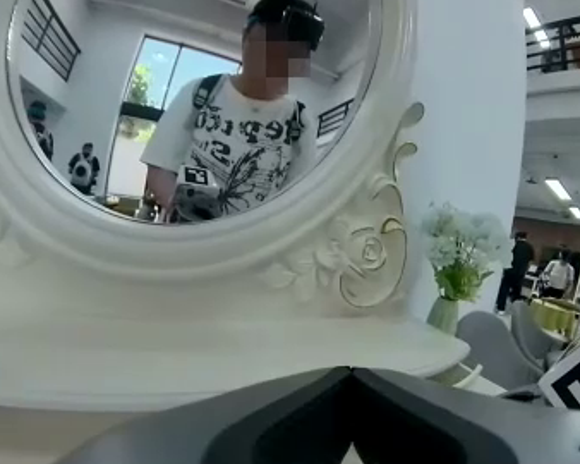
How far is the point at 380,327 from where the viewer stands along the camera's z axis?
1.067ft

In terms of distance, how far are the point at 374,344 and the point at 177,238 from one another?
24.4cm

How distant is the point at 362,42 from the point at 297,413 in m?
0.420

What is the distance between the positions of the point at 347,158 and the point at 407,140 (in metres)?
0.110

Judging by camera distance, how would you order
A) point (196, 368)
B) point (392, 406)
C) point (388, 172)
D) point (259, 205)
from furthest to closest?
point (388, 172), point (259, 205), point (196, 368), point (392, 406)

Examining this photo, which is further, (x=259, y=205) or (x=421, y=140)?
(x=421, y=140)

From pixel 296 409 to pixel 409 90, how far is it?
38.1 centimetres

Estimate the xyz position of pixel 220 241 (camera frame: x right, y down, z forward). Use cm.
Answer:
(-6.8, 0.9, 25.7)

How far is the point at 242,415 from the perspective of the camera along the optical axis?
0.071m

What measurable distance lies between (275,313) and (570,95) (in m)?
3.121

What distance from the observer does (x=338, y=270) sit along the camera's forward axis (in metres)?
0.317

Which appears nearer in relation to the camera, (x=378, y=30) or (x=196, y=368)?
(x=196, y=368)

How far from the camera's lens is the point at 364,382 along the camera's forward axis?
0.281 ft

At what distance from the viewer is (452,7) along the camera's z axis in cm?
36.5

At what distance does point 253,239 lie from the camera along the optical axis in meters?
0.267

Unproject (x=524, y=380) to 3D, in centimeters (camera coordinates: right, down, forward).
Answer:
(68.8, 46.3, 51.4)

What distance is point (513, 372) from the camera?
1.759 feet

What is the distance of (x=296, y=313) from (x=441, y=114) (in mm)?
412

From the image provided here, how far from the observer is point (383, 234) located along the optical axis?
34.2 centimetres

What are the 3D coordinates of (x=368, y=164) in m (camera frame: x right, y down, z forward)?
(0.093, -0.084, 0.302)

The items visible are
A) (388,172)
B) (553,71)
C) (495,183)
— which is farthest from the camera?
(553,71)

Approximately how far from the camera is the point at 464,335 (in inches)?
21.88

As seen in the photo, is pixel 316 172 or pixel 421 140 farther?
pixel 421 140
